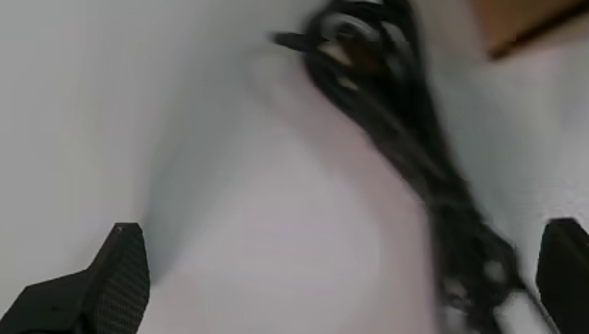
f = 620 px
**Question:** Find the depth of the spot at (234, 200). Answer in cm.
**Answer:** 18 centimetres.

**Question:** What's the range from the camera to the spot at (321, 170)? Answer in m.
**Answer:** 0.19 metres.

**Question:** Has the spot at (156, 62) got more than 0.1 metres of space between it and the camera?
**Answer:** Yes.

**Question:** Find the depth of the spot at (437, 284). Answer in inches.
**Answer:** 8 inches.

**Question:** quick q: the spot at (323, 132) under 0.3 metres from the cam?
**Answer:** Yes.

